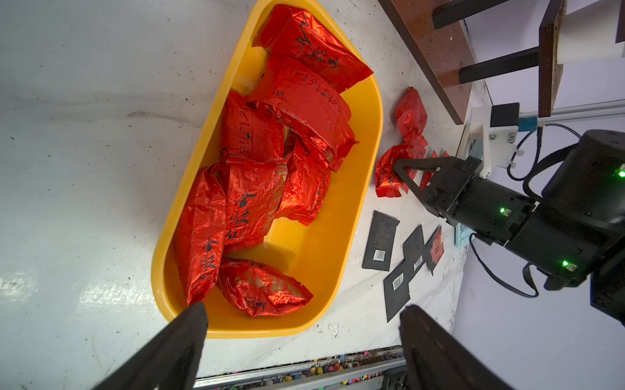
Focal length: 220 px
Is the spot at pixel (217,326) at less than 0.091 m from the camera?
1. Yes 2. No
2. No
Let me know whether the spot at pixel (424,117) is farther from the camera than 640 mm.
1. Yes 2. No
2. No
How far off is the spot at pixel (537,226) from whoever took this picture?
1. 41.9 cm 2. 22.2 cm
2. 22.2 cm
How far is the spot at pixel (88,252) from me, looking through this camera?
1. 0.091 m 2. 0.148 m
2. 0.148 m
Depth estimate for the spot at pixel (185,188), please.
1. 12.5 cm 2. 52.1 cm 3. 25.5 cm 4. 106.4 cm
1. 12.5 cm
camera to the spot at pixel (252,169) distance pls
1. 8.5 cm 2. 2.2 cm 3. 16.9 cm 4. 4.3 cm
3. 16.9 cm
